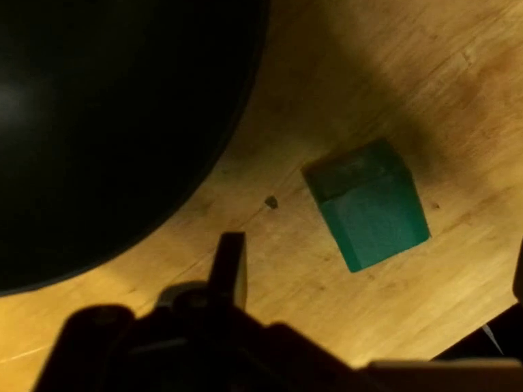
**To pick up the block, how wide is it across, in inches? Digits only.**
1.5

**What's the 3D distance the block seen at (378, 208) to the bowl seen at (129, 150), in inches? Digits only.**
3.8

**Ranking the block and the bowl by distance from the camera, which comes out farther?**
block

